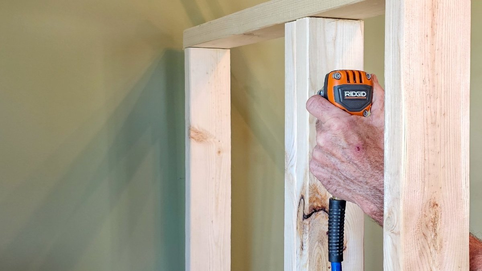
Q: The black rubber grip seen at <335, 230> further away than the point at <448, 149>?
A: yep
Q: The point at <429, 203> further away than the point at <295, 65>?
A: nope
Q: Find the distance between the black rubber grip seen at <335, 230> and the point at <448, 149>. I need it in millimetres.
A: 208
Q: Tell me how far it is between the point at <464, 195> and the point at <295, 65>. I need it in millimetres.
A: 320
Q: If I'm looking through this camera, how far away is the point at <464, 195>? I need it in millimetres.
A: 804
